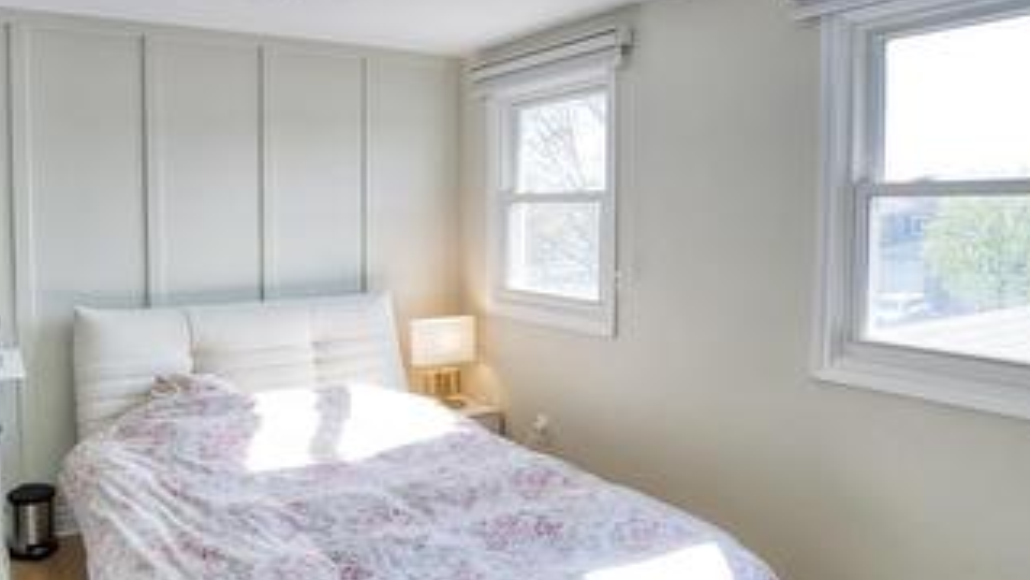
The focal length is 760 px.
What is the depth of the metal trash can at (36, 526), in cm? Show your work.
Edges: (31, 482), (35, 561)
Actual span: about 33.4 cm
Span in pixels = sqrt((35 - 31)^2 + (561 - 482)^2) = 79 px
Depth = focal length * actual span / span in pixels = 760 * 33.4 / 79 = 321.3 cm
